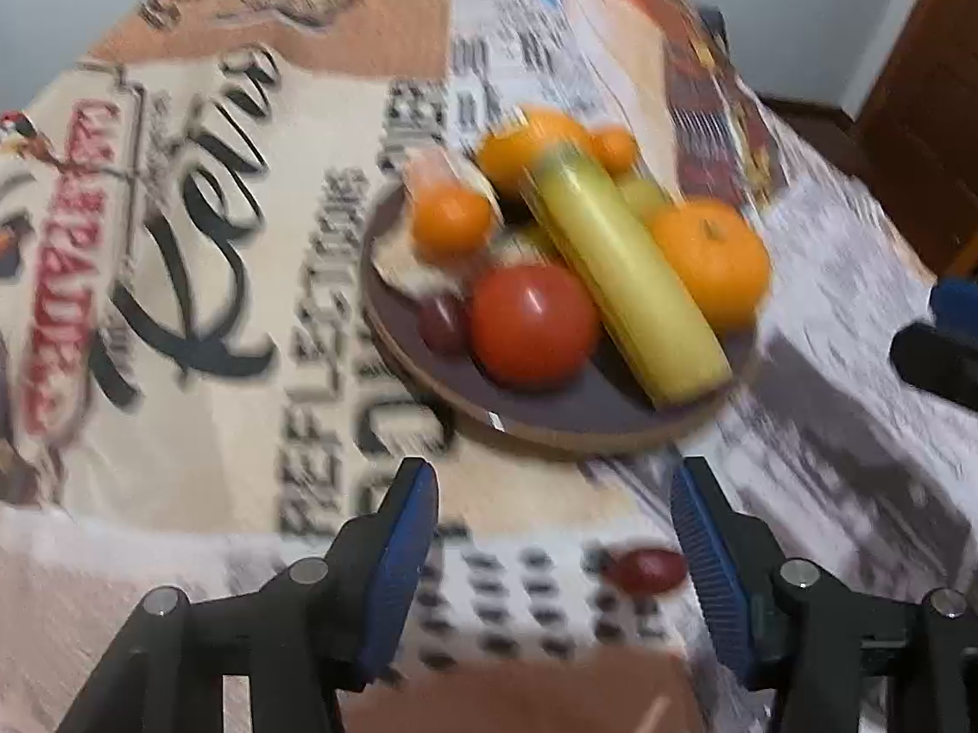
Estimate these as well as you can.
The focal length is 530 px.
> Check whether the red tomato seen at [534, 320] measures more than 0.91 inches from side to side.
Yes.
> What's the camera depth reading for the dark red grape seen at [443, 317]? A rough figure will do. Tell me briefly.
That's 8 inches.
